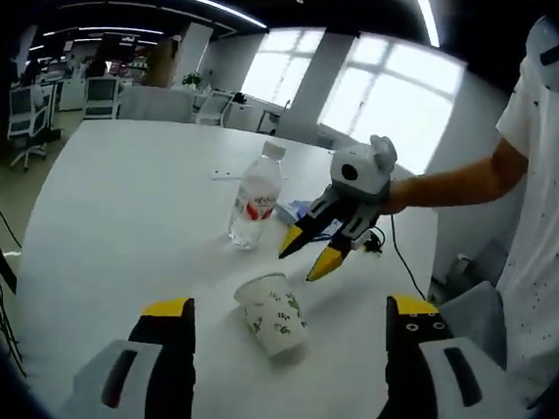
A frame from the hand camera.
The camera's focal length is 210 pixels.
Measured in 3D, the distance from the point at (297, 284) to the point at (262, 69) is 461.5 cm.
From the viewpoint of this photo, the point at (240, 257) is 31.7 cm away.
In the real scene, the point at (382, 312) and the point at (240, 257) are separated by 27.0 cm, point to point.
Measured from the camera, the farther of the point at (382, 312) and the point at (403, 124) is the point at (403, 124).
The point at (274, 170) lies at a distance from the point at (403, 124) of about 261.2 cm.
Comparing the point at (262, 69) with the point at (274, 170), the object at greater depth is the point at (262, 69).
